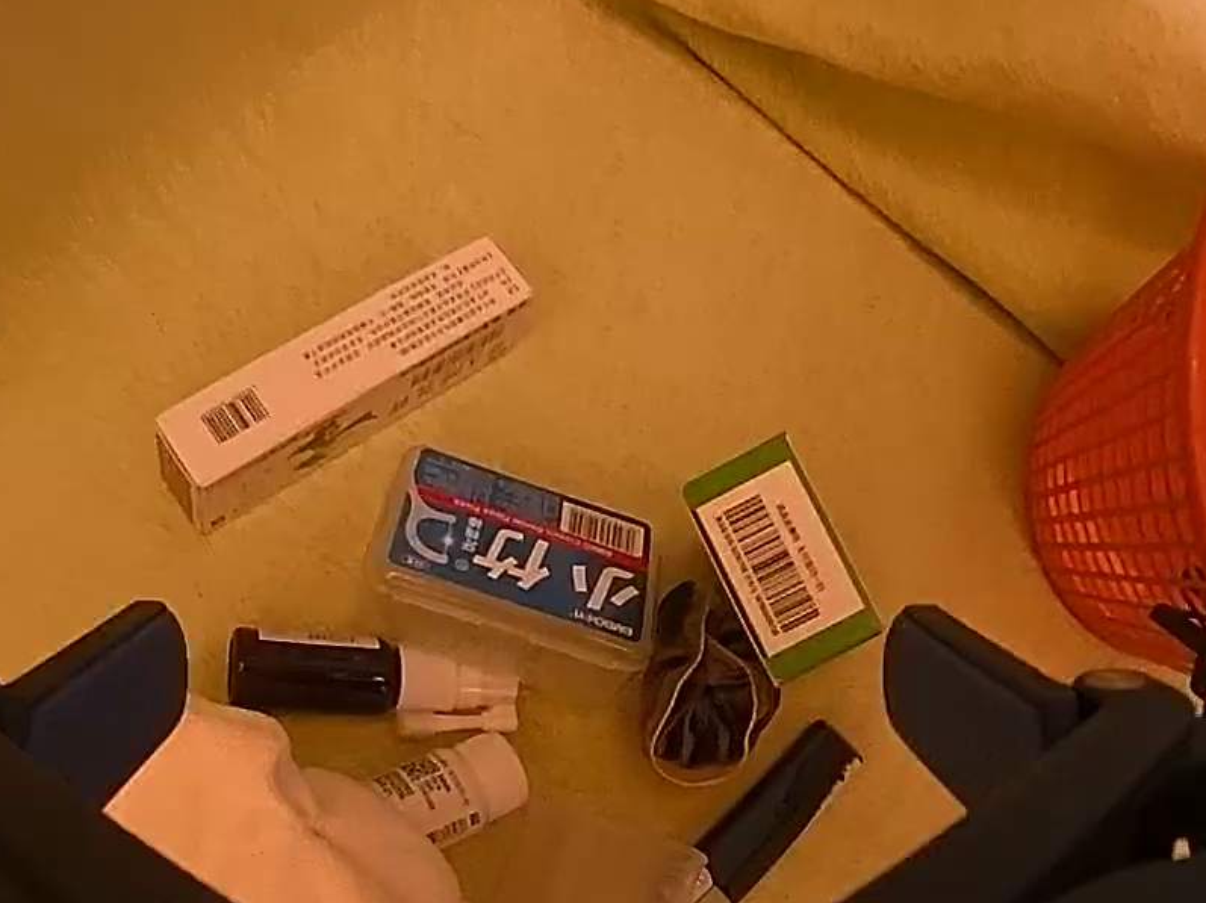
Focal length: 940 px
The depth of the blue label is 0.260 m.
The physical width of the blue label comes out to 0.037 m.
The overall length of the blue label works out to 0.074 m.
